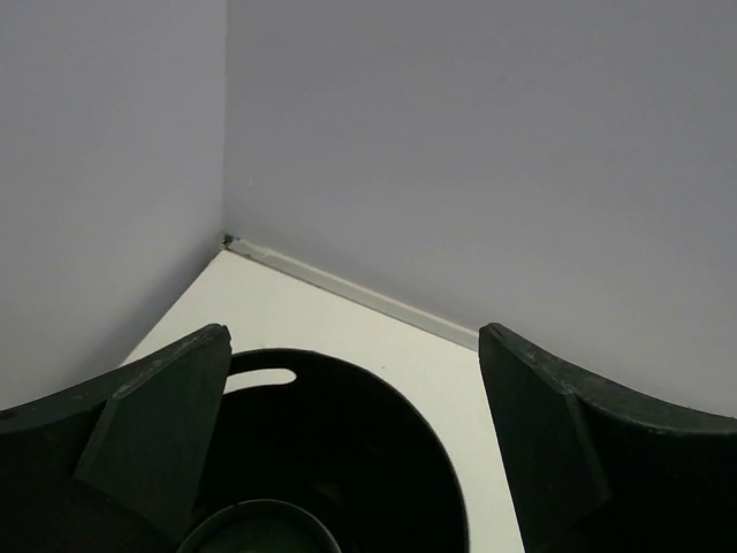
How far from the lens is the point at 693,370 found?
0.641 meters

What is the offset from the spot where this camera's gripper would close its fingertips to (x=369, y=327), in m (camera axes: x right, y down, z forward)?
(0.002, 0.049, 0.505)

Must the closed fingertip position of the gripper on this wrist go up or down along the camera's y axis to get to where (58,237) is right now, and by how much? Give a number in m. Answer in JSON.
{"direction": "up", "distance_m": 0.055}

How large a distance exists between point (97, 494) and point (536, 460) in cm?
8.8

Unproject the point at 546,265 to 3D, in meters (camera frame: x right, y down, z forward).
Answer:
(0.234, -0.023, 0.601)

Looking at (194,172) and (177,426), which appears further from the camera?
(194,172)

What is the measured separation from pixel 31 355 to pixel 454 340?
0.522 m

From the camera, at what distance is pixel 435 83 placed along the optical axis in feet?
1.618

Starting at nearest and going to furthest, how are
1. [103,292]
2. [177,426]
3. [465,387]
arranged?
1. [177,426]
2. [103,292]
3. [465,387]

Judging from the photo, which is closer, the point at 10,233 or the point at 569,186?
the point at 10,233

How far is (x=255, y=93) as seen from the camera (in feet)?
1.838

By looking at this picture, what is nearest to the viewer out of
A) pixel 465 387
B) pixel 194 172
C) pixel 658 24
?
pixel 658 24

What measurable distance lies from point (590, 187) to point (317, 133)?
13.24 inches

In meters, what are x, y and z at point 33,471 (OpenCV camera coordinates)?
(-0.050, 0.028, 0.065)

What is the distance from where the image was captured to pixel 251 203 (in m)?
0.676

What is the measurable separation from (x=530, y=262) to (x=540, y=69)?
24.5 cm

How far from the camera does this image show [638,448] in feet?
0.201

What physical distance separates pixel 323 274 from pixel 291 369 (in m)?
0.421

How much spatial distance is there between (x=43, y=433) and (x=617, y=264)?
62.3cm

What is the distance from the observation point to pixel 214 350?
13.8 centimetres

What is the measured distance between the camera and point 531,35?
17.29 inches

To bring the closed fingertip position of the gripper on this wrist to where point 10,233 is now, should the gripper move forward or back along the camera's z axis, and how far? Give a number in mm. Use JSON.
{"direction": "forward", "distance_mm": 190}

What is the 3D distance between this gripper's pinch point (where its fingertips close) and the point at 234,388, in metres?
0.188

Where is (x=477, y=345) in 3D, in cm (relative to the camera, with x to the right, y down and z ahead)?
(16.3, 9.6, 69.7)

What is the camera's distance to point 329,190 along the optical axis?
24.56 inches

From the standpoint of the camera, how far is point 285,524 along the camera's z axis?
401mm
